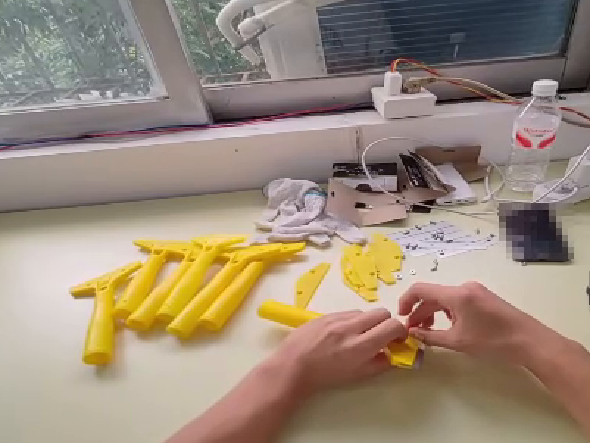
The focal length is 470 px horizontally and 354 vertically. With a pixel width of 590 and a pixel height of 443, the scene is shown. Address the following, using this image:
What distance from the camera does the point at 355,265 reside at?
61.0 cm

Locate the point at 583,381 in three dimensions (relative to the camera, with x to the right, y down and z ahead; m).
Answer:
(0.231, 0.170, 0.362)

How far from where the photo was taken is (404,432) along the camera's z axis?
0.41 meters

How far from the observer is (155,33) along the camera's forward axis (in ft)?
2.30

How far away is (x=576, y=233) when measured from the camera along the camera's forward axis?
59.3 centimetres

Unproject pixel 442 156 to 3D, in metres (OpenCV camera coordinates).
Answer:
(0.248, -0.144, 0.762)

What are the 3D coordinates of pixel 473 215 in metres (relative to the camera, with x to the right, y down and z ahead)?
(0.268, -0.012, 0.679)

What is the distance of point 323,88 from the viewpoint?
81.3 centimetres

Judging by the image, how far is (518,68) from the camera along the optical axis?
0.79 meters

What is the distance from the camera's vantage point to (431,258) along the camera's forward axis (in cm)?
60.9

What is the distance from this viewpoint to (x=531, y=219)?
2.366ft

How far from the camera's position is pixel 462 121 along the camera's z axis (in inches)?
29.49
